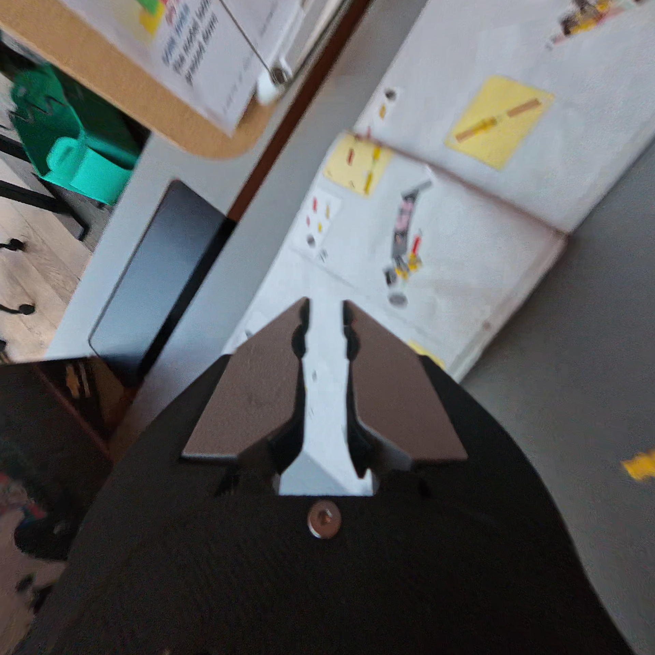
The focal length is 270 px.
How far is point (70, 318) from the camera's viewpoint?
38.9cm

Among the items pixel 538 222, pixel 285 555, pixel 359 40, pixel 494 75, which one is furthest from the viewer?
pixel 359 40

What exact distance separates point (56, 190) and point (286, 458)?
221.3 cm

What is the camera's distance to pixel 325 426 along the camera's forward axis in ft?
0.849

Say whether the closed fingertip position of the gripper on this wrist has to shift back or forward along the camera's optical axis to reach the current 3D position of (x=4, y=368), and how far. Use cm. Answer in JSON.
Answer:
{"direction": "forward", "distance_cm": 14.6}

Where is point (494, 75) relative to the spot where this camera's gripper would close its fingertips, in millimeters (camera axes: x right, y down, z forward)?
(127, -177, 57)

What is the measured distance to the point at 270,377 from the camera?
86mm

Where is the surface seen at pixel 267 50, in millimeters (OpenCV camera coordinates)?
(-41, -191, 189)

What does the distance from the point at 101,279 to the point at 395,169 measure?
1.285ft

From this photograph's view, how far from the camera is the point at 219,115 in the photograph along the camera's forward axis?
0.195 metres

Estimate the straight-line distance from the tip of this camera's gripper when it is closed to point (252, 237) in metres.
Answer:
0.175

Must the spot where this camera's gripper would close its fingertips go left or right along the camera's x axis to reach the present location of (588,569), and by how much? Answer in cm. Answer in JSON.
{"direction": "right", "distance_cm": 18.7}

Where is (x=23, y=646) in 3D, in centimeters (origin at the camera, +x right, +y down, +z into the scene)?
(-4.4, 4.7, 4.0)

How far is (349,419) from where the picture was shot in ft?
0.245

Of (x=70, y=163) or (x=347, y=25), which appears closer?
(x=347, y=25)

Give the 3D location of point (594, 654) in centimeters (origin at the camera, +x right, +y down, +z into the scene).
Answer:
(3.7, 4.5, 3.8)

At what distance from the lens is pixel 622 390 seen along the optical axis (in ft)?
0.622

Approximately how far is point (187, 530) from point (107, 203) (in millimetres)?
1740

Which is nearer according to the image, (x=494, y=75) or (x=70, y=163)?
(x=494, y=75)

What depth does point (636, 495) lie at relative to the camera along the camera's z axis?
0.615 ft

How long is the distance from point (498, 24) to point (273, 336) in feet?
0.972

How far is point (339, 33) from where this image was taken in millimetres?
256

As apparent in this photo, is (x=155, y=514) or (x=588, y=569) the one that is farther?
(x=588, y=569)

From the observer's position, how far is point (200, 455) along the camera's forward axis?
64mm

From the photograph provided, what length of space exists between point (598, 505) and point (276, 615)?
0.266m

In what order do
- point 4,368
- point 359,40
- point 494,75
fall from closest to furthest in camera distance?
point 494,75 → point 359,40 → point 4,368

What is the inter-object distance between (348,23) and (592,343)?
34.1cm
